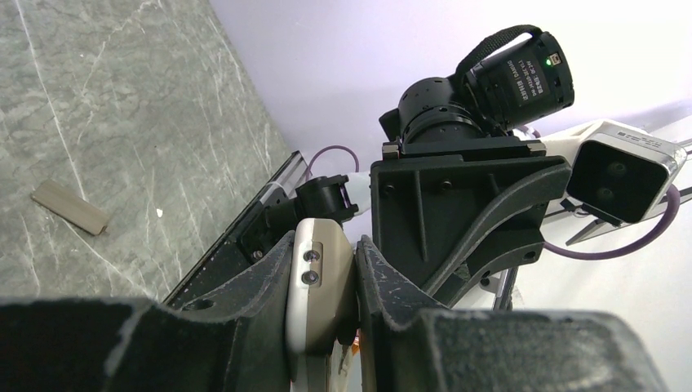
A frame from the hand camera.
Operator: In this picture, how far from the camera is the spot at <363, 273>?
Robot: About 0.100 m.
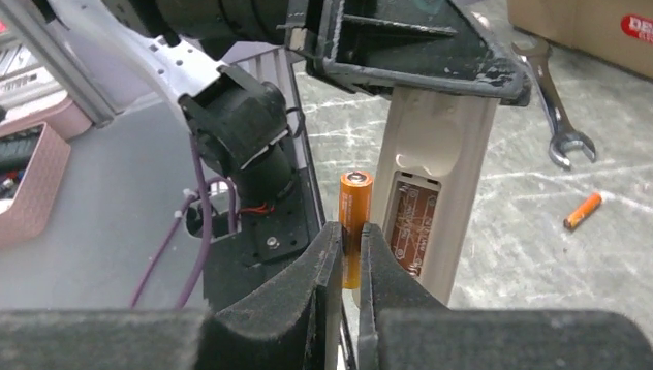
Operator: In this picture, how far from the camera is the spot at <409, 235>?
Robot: About 0.209 m.
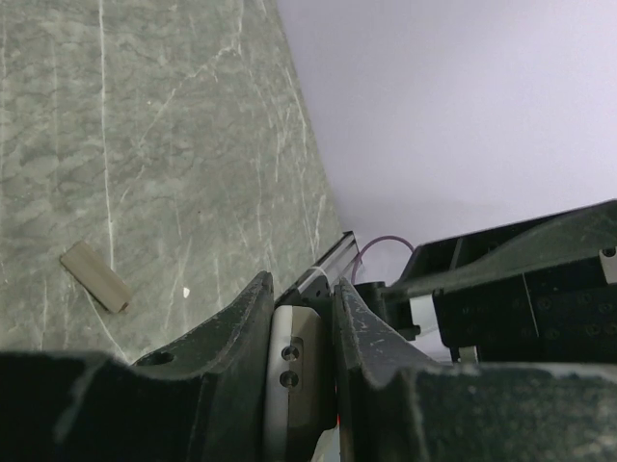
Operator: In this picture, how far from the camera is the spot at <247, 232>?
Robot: About 0.503 m.
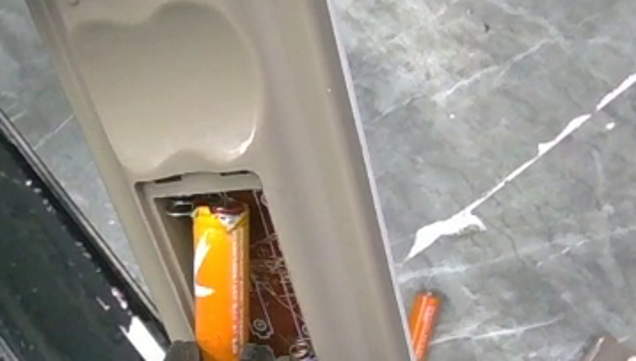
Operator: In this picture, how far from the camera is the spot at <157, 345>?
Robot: About 0.340 m.
